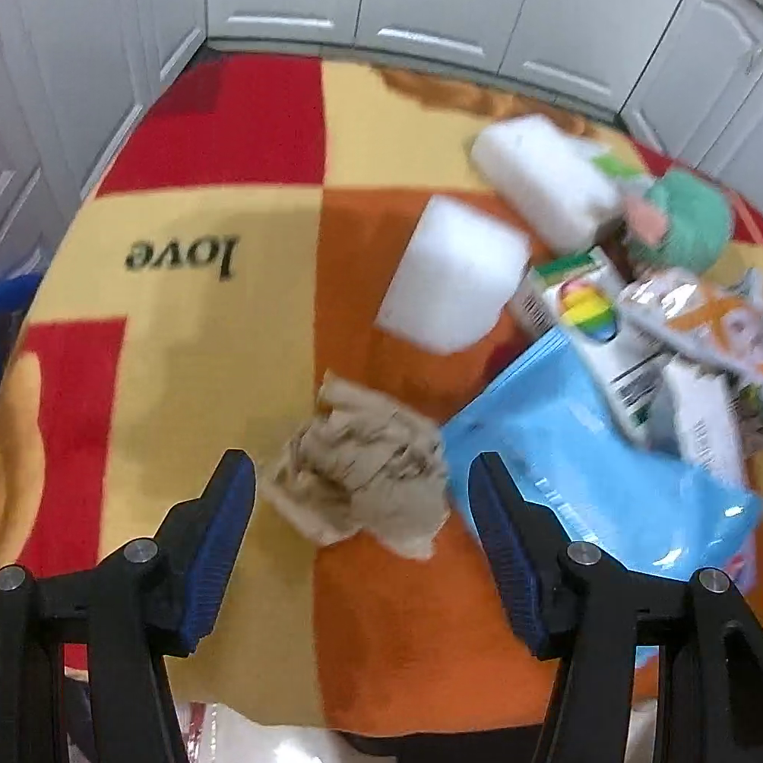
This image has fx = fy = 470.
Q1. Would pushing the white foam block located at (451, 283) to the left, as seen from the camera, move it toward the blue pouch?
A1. no

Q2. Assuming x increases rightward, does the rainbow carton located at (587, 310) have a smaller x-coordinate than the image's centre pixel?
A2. no

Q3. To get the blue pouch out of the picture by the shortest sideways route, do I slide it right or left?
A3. right

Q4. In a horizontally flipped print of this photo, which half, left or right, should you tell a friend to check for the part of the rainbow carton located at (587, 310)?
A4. left

